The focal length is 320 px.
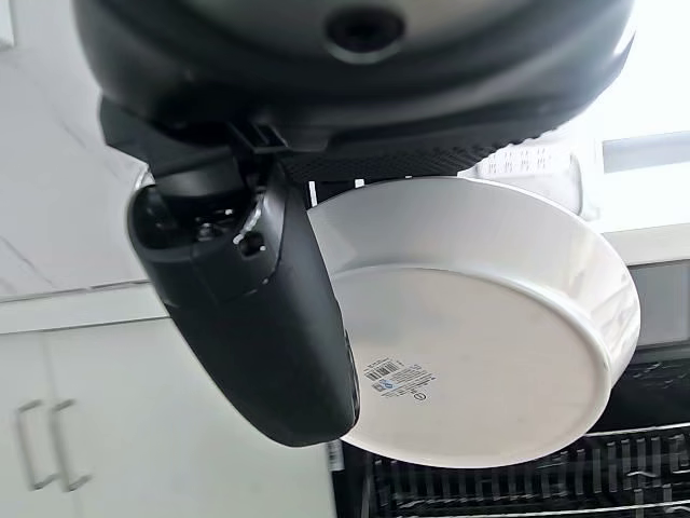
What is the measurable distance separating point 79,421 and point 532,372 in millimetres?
577

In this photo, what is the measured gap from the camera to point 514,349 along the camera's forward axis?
0.11 m

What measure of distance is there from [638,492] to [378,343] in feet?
1.45

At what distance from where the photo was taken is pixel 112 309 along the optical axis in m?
0.40

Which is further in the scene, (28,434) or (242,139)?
(28,434)

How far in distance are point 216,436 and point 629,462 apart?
1.600ft

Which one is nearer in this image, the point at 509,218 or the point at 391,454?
the point at 509,218

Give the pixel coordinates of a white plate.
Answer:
[485, 325]

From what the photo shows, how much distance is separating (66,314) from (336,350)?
0.48 meters

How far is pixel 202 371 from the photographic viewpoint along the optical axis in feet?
1.38

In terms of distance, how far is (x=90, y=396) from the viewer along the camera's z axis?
17.48 inches

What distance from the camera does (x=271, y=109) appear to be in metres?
0.05

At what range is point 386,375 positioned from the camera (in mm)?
135

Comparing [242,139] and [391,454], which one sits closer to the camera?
[242,139]

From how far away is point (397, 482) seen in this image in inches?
15.20

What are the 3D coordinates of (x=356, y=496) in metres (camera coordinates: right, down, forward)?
(0.011, 0.275, 0.394)

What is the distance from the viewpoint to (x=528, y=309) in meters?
0.10

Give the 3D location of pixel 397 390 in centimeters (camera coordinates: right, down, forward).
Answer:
(2.2, 5.2, 14.1)
